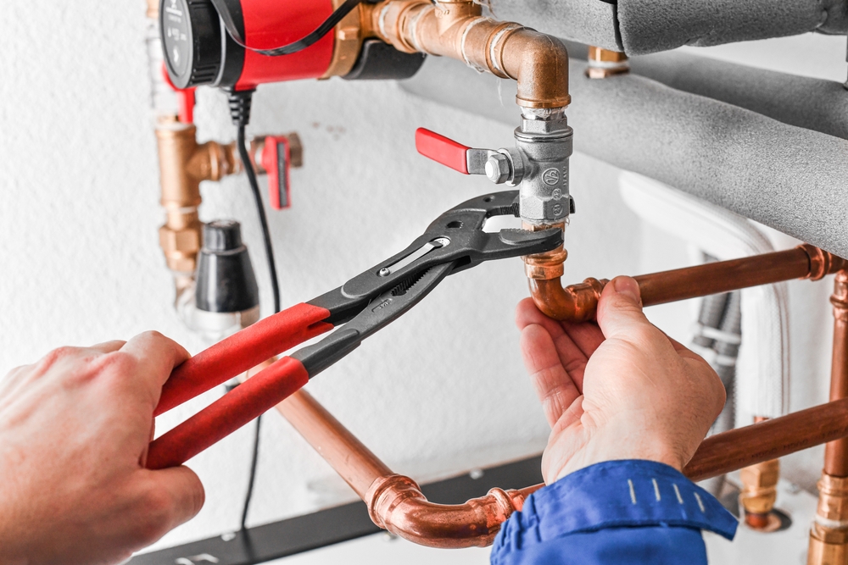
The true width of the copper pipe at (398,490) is 3.3 centimetres.
